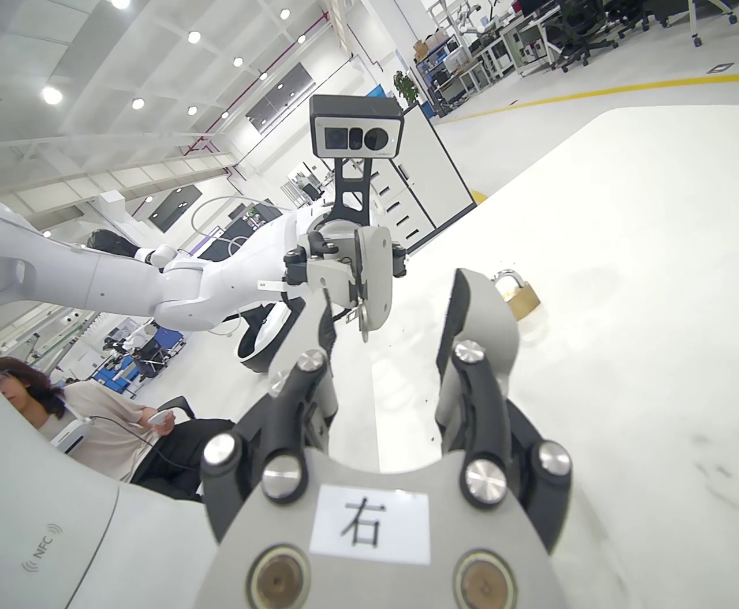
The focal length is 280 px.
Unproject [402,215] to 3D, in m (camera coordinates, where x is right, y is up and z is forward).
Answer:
(0.162, 0.534, 1.867)

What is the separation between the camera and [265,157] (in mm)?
5765

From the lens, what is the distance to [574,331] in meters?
0.255

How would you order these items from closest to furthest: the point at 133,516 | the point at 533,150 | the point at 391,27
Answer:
the point at 133,516 → the point at 533,150 → the point at 391,27

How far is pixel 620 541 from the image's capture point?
0.146 meters

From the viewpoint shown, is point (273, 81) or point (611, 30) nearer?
point (611, 30)

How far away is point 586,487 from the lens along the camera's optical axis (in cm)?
17.6

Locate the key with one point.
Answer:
(361,318)

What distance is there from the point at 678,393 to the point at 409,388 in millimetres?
243

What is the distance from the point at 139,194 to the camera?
4.747 metres

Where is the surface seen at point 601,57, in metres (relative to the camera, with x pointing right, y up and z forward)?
(2.659, 2.872, 3.050)

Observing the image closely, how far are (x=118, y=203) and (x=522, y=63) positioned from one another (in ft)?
23.346

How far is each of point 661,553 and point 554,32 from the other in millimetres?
5517

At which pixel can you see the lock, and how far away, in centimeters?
(517,296), 29.3 centimeters

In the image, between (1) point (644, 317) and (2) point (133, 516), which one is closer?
(1) point (644, 317)

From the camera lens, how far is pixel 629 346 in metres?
0.215

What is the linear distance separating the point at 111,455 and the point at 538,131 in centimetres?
375.3

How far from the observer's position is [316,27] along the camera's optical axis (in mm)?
5467

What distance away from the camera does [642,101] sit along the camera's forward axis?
1.842 meters
